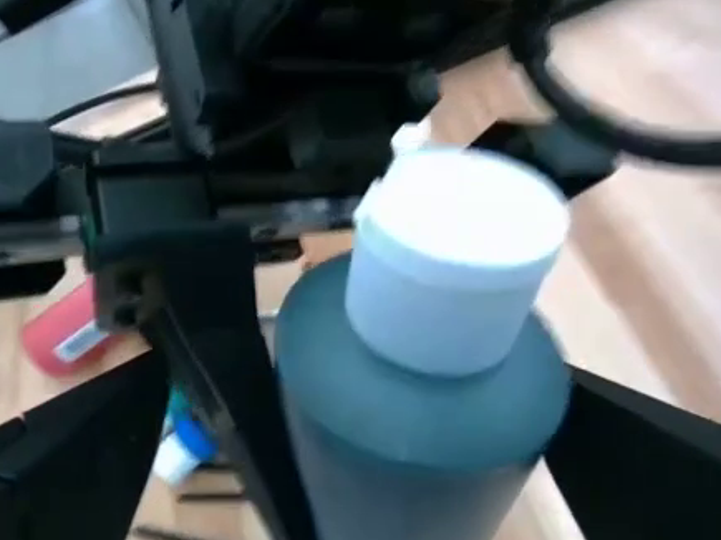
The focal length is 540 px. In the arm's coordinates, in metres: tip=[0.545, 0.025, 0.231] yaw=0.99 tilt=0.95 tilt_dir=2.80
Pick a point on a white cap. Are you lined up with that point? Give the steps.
White cap: pixel (461, 221)
Where the gripper would land if lowered vertically: (350, 376)
Gap right in the image ≈ 0.025 m
Gap up in the image ≈ 0.002 m
Image right, in the arm's axes = (cos(yaw), sin(yaw)) = (cos(0.99), sin(0.99)) = (0.549, 0.836)
Image up, in the arm's axes = (-sin(yaw), cos(yaw)) = (-0.836, 0.549)
Move = gap right · image right + gap up · image up = 0.025 · (0.549, 0.836) + 0.002 · (-0.836, 0.549) = (0.012, 0.022) m
Target = tip + move = (0.545, 0.025) + (0.012, 0.022) = (0.557, 0.047) m
Distance to move = √(0.012² + 0.022²) = 0.025 m
Lined up (within 0.02 m)? 0.025 ≥ 0.02, so no
